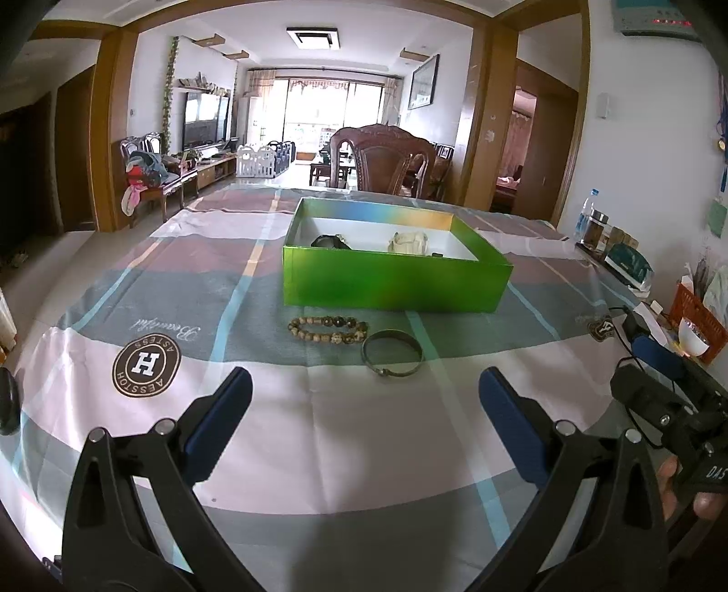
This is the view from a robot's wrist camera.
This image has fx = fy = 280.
Input: I wonder if point 469,89 is further away from the camera than point 404,146. True or false?
Output: True
Input: Find the depth of point 217,491. Roughly is fine. Answer in a sentence.
Output: That's 128 millimeters.
Input: Is point 371,219 nearer than 900 millimeters to the camera or not? True or false?
Output: True
Input: Which one's further back, point 379,309 or point 478,451? Tell me briefly.
Output: Probably point 379,309.
Input: Could you estimate how far point 363,435 is from the camera? Roughly is fine. Answer in a sentence.
Output: It's 189 millimeters away.
Input: Please compute the straight-line distance between point 217,491 and point 478,451. Roughly is fine. Tell me briefly.
Output: Roughly 194 millimeters in a straight line.
Input: Calculate the distance from point 379,309 to point 371,219. Roughly is fine. Tell me briefly.
Output: About 201 millimeters apart.
